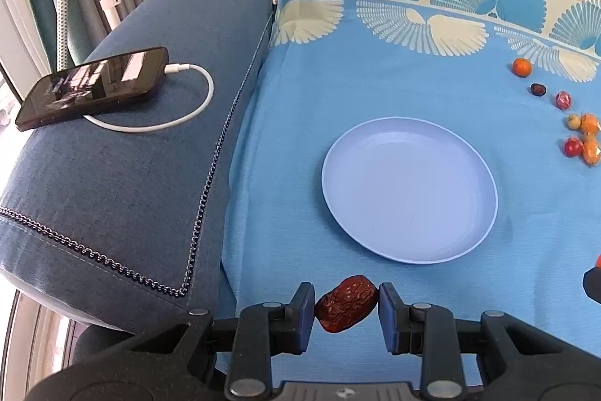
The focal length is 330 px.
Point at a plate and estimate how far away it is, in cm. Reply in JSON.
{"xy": [409, 190], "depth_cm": 38.7}
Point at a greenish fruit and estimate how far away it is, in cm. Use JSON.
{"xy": [572, 121], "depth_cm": 46.7}
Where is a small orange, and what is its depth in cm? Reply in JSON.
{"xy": [522, 67], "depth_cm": 52.3}
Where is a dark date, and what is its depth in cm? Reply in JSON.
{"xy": [538, 89], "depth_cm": 50.3}
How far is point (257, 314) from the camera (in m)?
0.095
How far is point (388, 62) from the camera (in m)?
0.535
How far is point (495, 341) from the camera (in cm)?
7.8
